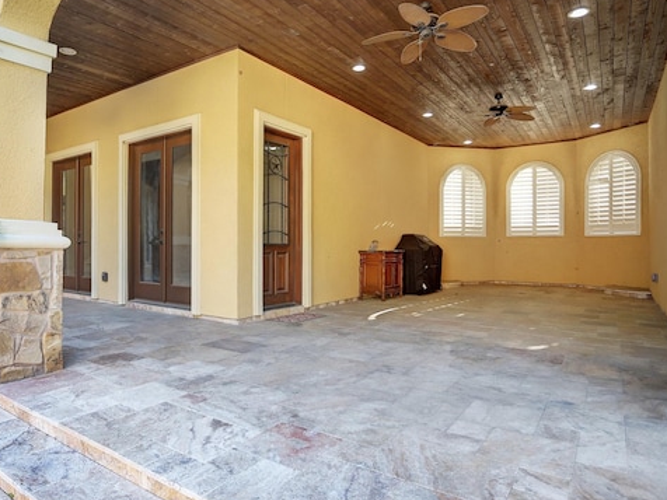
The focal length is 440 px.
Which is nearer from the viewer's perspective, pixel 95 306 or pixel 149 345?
pixel 149 345

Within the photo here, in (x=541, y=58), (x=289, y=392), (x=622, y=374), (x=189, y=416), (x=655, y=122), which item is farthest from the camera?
(x=655, y=122)

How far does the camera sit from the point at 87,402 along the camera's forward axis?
7.53 feet

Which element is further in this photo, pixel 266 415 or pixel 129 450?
pixel 266 415

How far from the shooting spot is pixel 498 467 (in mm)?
1822

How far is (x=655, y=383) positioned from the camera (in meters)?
3.00

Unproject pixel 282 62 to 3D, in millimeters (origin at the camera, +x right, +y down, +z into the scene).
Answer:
(-601, -2175, 4998)

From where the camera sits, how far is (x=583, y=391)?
2.80 meters

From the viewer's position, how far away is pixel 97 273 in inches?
239

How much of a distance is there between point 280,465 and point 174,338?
248 cm

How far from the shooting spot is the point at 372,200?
725cm

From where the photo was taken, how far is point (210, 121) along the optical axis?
15.8 feet

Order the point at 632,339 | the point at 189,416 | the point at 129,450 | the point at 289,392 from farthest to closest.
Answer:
the point at 632,339, the point at 289,392, the point at 189,416, the point at 129,450

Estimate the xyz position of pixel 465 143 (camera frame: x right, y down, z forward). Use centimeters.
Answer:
(276, -227, 958)

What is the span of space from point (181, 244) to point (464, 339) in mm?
3409

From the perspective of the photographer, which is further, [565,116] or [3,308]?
[565,116]

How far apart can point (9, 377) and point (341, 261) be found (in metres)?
4.47

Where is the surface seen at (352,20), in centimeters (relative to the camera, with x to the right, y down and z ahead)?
(17, -217, 413)

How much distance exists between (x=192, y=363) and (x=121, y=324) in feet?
5.93

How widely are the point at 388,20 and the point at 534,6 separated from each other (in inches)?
49.9

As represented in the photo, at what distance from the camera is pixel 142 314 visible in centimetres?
512

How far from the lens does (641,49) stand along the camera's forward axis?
199 inches

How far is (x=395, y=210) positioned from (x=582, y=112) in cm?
332
